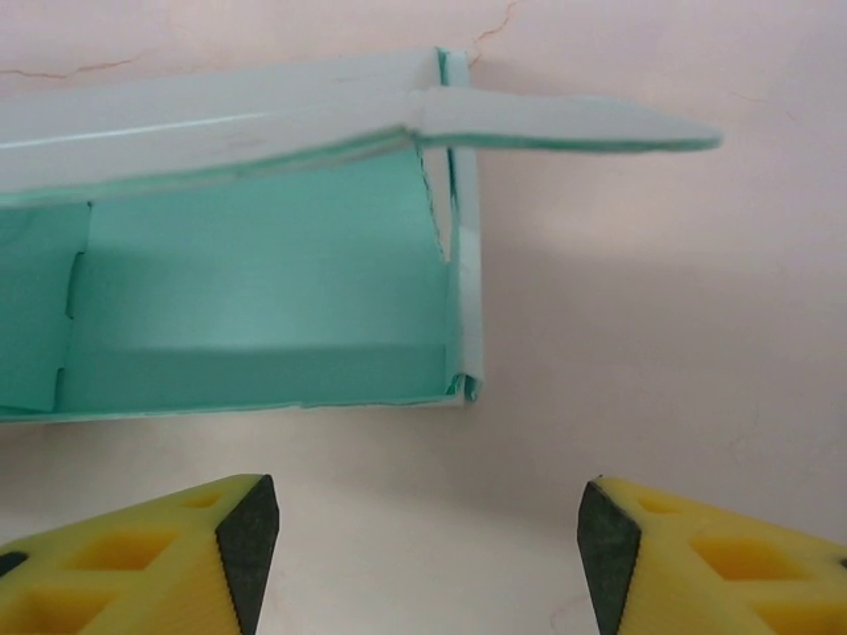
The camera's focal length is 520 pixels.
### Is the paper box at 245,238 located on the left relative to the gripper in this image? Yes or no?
Yes.

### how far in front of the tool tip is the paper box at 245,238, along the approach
11 centimetres.

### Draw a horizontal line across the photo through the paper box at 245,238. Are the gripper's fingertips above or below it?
Below.

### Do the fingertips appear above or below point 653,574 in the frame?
Above.

